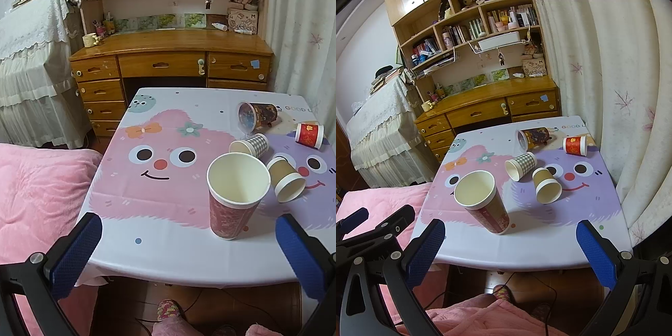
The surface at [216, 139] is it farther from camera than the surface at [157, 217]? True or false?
True.
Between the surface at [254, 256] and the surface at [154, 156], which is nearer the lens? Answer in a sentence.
The surface at [254, 256] is closer.
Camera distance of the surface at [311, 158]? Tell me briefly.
Somewhere near 46.0 centimetres.
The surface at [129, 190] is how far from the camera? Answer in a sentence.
The camera is 45.2 centimetres from the surface at [129, 190].
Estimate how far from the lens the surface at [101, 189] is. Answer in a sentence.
Its depth is about 45.8 centimetres.
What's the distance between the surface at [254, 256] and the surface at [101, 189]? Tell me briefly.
Around 35.1 centimetres.
